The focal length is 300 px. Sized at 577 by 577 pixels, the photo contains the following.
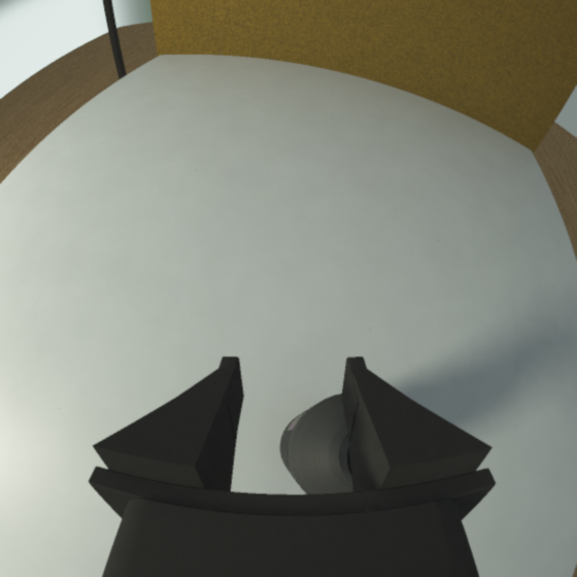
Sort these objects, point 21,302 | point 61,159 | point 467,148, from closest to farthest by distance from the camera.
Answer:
1. point 21,302
2. point 61,159
3. point 467,148

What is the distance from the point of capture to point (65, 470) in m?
0.185

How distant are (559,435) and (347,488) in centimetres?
34.3

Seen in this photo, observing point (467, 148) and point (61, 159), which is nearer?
point (61, 159)

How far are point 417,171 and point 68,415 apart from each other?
0.547 metres

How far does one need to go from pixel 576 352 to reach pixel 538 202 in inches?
12.40

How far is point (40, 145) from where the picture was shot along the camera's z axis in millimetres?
405

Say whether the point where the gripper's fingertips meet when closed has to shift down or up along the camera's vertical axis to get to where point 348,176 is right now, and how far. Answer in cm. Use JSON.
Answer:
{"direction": "up", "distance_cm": 18.7}

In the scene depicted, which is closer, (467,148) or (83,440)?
(83,440)

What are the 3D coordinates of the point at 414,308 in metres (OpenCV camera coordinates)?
(0.133, 0.021, 0.295)

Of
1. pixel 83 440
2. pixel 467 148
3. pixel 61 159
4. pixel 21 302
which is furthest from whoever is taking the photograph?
pixel 467 148

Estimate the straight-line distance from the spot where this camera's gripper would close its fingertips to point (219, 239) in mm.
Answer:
238

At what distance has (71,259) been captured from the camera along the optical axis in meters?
0.291

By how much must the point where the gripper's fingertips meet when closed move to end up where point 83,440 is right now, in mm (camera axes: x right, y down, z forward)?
(-188, 105, 95)

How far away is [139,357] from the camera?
248 millimetres

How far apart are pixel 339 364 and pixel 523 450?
0.797ft

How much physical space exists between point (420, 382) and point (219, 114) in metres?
0.497

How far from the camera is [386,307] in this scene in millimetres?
293

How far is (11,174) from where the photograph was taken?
36.5 centimetres

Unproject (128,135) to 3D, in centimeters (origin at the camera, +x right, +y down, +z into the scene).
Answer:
(-27.2, -26.0, 41.1)

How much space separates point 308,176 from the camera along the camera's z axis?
377 mm

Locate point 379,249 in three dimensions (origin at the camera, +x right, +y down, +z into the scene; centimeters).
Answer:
(10.4, -4.4, 32.8)

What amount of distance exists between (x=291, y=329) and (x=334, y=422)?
0.495 feet

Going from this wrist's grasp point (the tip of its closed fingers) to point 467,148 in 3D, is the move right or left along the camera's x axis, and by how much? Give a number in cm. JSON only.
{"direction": "right", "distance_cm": 35.5}

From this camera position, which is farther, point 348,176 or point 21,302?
point 348,176

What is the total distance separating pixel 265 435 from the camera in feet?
0.745

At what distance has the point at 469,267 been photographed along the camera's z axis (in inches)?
12.96
